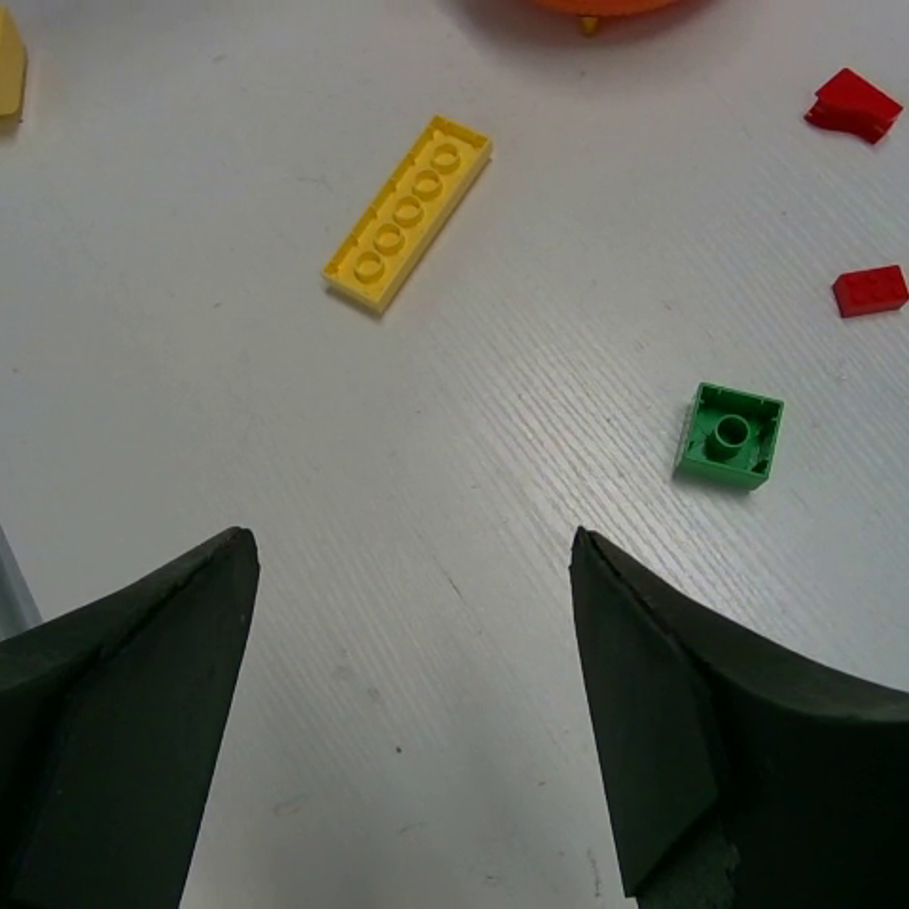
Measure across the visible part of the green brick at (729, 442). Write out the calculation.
Actual size ≈ 3.5 cm
Edge pixels: (719, 482), (742, 392)
Size in the image = √((742 - 719)² + (482 - 392)²) = 93 px
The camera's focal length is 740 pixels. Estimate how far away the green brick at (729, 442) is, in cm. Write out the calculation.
Distance from the camera = focal length × actual size / size in the image = 740 × 3.5 / 93 = 27.8 cm
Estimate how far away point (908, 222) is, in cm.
31.5
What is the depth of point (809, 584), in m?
0.281
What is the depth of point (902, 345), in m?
0.301
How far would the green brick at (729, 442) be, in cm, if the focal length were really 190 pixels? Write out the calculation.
Distance from the camera = focal length × actual size / size in the image = 190 × 3.5 / 93 = 7.2 cm
